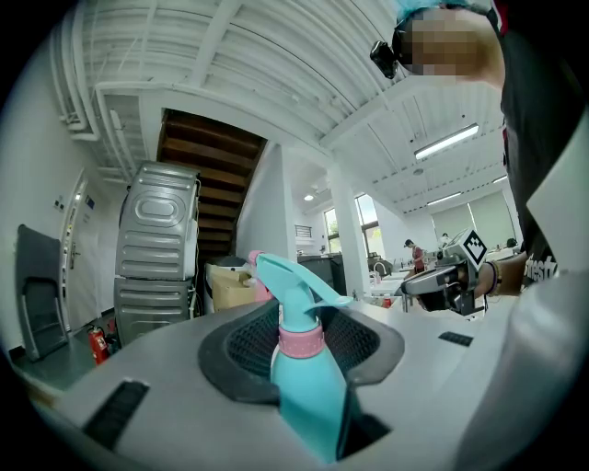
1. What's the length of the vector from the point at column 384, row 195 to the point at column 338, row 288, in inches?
roughly 125.2 in
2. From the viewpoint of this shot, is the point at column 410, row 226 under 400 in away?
yep
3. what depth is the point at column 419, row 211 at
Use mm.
roughly 4493 mm
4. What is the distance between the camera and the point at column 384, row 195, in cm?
roughly 346.5 cm
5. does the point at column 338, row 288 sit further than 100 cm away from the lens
yep
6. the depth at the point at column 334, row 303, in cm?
roughly 7.7 cm
